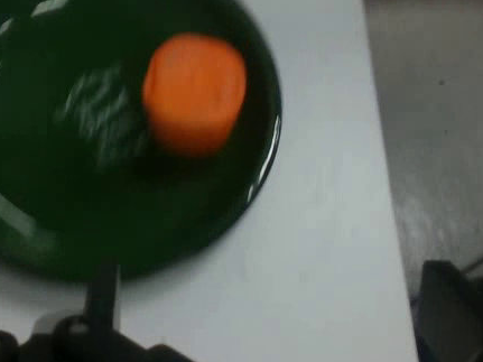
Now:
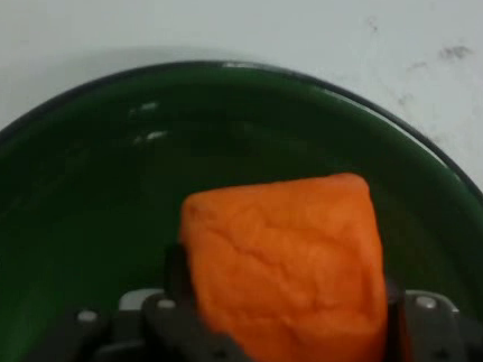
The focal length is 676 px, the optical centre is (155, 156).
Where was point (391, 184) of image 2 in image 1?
[205, 10]
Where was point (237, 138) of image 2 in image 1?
out of view
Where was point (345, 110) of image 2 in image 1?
out of view
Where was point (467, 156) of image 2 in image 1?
[254, 3]
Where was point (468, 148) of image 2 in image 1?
out of view
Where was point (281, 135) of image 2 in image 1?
out of view
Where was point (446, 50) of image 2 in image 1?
out of view
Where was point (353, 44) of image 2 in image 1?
out of view
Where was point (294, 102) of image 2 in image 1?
out of view
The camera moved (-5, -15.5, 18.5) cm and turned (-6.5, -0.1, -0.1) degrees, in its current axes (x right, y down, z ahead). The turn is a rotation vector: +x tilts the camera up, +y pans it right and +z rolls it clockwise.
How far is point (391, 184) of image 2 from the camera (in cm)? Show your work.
Same point in image 1: (205, 10)
Lens distortion: small
Without the rotation = (205, 10) rotated by (6.5, 0.1, 0.1) degrees = (208, -73)
Disparity in y = -73 - 184 = -257 px
Pixels from centre = -73 - 156 = -229 px
Depth = (focal length * move down - pixels from centre * move ahead) / disparity = (676 * (-15.5) - (-229) * 18.5) / (-257) = (-10478 - (-4236.5)) / (-257) = -6241.5 / (-257) = 24.3 cm
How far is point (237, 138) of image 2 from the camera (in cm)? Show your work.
Same point in image 1: out of view, so can't triangulate
Depth by eye ~ 25.5 cm
